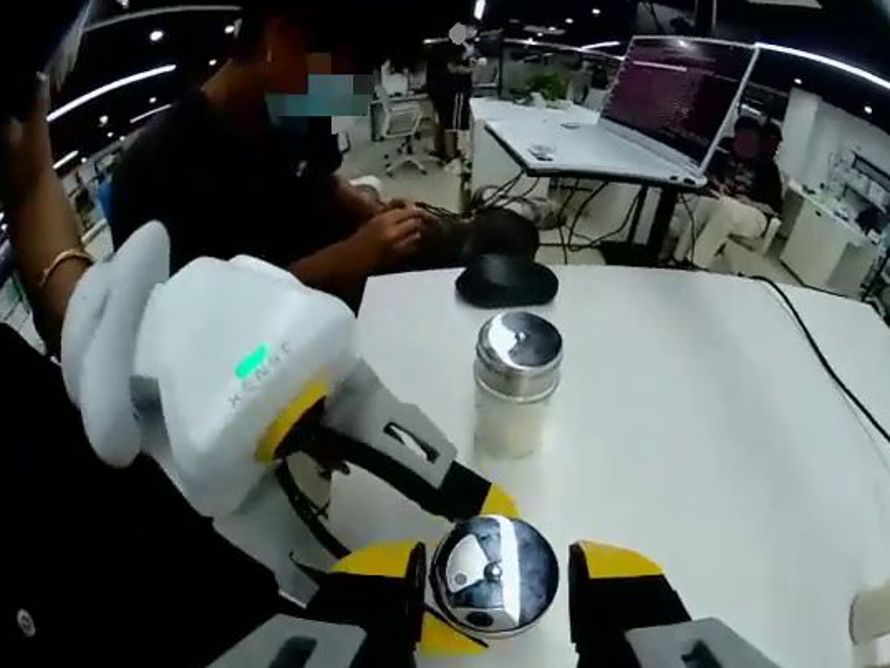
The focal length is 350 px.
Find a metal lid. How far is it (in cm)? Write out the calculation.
Position in the image: (521, 347)
Edges: (476, 350), (561, 360)
Size in the image = √((561 − 476)² + (360 − 350)²) = 86 px
True size ≈ 4.3 cm
Distance = focal length × true size / size in the image = 350 × 4.3 / 86 = 17.5 cm
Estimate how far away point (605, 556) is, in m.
0.090
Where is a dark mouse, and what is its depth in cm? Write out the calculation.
Position in the image: (498, 280)
Edges: (456, 280), (557, 280)
Size in the image = 557 − 456 = 101 px
True size ≈ 10.2 cm
Distance = focal length × true size / size in the image = 350 × 10.2 / 101 = 35.3 cm
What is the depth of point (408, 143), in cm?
285.6
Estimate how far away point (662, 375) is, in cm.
28.4
